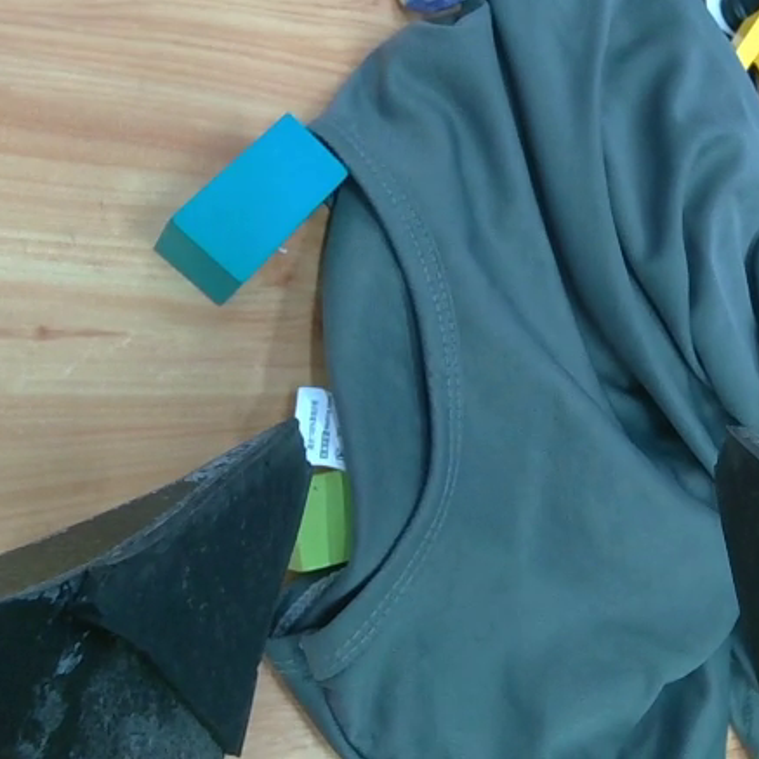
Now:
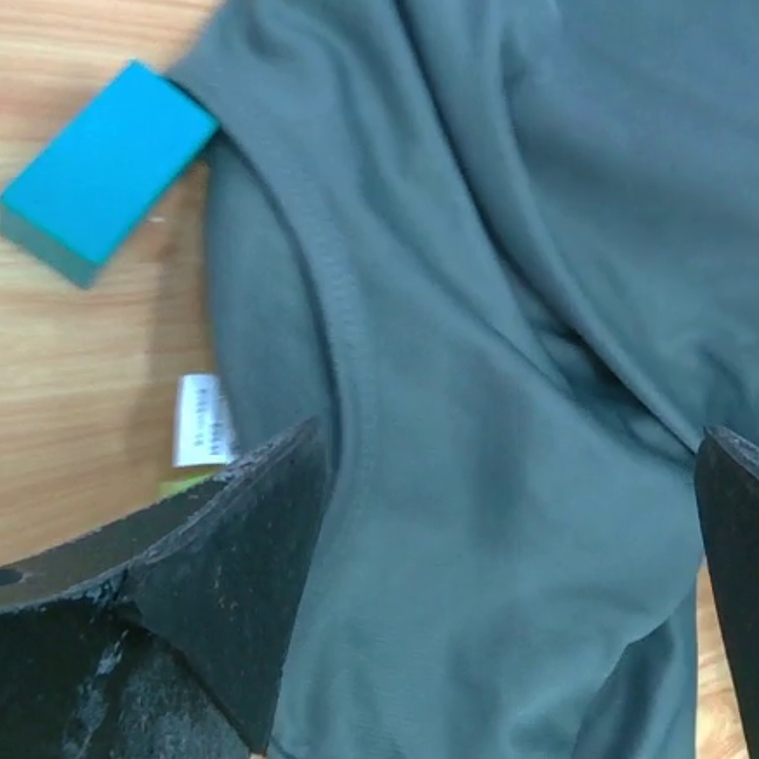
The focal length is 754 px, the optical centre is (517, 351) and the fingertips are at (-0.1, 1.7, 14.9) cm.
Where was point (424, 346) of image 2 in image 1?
[507, 382]
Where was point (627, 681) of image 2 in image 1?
[662, 721]
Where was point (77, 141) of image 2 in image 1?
[235, 178]
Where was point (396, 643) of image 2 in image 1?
[456, 656]
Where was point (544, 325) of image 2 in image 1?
[611, 380]
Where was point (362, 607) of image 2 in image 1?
[428, 616]
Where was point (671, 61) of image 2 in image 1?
[750, 153]
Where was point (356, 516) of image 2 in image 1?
[436, 529]
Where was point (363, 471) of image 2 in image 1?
[447, 488]
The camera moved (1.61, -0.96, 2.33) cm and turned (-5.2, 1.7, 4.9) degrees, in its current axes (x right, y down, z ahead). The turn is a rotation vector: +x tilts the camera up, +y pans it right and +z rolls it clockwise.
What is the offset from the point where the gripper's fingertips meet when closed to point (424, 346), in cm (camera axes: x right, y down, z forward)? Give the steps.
Same point in image 1: (507, 382)
Lens distortion: small
Corrected for the turn = (507, 382) rotated by (5.2, -1.7, -4.9) degrees = (484, 315)
Parallax in x = 484 − 424 = 60 px
Pixels from centre = 484 − 517 = -33 px
Depth = (focal length × move right − pixels from centre × move ahead) ÷ parallax = (754 × 1.61 − (-33) × 2.33) ÷ 60 = (1213.94 − (-76.89)) ÷ 60 = 1290.83 ÷ 60 = 21.5 cm
Right of the camera = (x − centre x) × depth ÷ focal length = (424 − 517) × 21.5 ÷ 754 = -2.7 cm
Down from the camera = (y − centre y) × depth ÷ focal length = (346 − 351) × 21.5 ÷ 754 = -0.1 cm
From the fingertips = (right, down, depth) − fingertips = (-2.7, -0.1, 21.5) − (-0.1, 1.7, 14.9) = (-2.6, -1.8, 6.6) cm
Is that point where the fingertips would close? no
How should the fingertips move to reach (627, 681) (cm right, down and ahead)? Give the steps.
Same point in image 1: (662, 721)
Lens distortion: small
Corrected for the turn = (662, 721) rotated by (5.2, -1.7, -4.9) degrees = (661, 626)
Parallax in y = 626 − 681 = -55 px
Pixels from centre = 626 − 351 = 275 px
Depth = (focal length × move down − pixels from centre × move ahead) ÷ parallax = (754 × (-0.96) − 275 × 2.33) ÷ (-55) = (-723.84 − 640.75) ÷ (-55) = -1364.59 ÷ (-55) = 24.8 cm
Right of the camera = (x − centre x) × depth ÷ focal length = (627 − 517) × 24.8 ÷ 754 = 3.6 cm
Down from the camera = (y − centre y) × depth ÷ focal length = (681 − 351) × 24.8 ÷ 754 = 10.9 cm
From the fingertips = (right, down, depth) − fingertips = (3.6, 10.9, 24.8) − (-0.1, 1.7, 14.9) = (3.7, 9.2, 9.9) cm
Is that point where the fingertips would close? no
